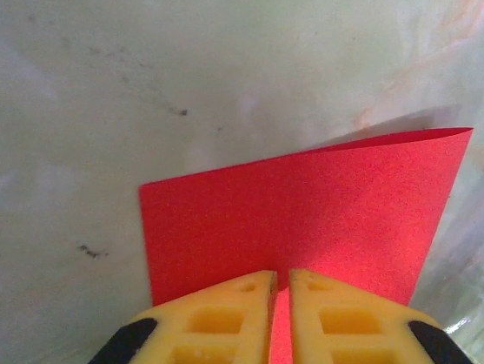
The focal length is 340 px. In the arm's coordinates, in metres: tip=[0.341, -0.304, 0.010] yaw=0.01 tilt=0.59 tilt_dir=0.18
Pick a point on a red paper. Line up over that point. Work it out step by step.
Red paper: at (350, 212)
Going straight down, the gripper lands at: (280, 263)
Offset right in the image ≈ 0.021 m
Offset up in the image ≈ 0.013 m
Image right, in the arm's axes = (cos(yaw), sin(yaw)) = (cos(0.01), sin(0.01)) = (1.000, 0.010)
Image up, in the arm's axes = (-sin(yaw), cos(yaw)) = (-0.010, 1.000)
Move = offset right × image right + offset up × image up = 0.021 × (1.000, 0.010) + 0.013 × (-0.010, 1.000) = (0.021, 0.013) m
Goal = tip + move = (0.341, -0.304) + (0.021, 0.013) = (0.362, -0.291) m
Distance to move = √(0.021² + 0.013²) = 0.025 m
Lined up before moving (within 0.02 m)? 0.025 ≥ 0.02, so no
